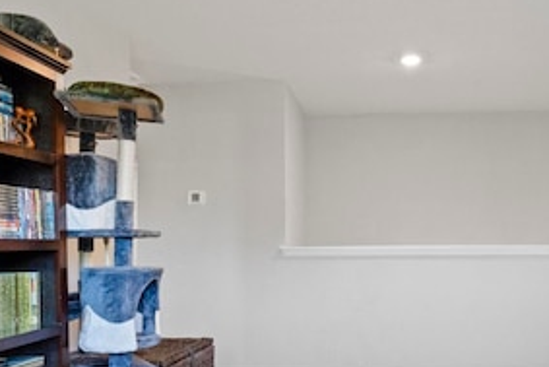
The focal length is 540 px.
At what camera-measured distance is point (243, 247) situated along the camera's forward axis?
428 centimetres

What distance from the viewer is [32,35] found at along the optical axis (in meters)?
2.15

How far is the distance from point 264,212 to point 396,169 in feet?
4.98

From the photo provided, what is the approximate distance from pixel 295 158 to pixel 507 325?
7.28 ft

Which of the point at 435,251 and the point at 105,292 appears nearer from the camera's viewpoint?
the point at 105,292

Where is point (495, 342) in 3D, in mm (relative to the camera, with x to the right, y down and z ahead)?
(1702, 1222, 3845)

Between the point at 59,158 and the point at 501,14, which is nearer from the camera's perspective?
the point at 59,158

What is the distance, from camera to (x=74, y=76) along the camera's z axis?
10.2ft

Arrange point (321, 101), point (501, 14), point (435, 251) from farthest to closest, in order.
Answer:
point (321, 101)
point (435, 251)
point (501, 14)

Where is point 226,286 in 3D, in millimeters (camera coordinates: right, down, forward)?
(-349, 817, 4270)

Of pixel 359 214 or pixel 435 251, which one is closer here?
pixel 435 251

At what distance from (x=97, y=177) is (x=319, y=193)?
322cm

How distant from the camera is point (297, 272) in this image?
13.8 ft

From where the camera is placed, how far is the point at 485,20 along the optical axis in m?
2.98

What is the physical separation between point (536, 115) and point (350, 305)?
2.54 m

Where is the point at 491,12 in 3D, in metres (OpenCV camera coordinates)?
(1.20, -0.92, 2.89)

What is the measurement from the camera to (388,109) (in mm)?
4911

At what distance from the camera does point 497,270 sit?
3893 mm

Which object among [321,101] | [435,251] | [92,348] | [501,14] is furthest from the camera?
[321,101]

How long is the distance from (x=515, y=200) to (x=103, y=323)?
3.96 m

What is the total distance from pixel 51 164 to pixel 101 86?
0.35m

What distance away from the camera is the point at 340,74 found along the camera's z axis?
4.04 m

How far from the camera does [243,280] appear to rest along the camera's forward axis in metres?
4.26
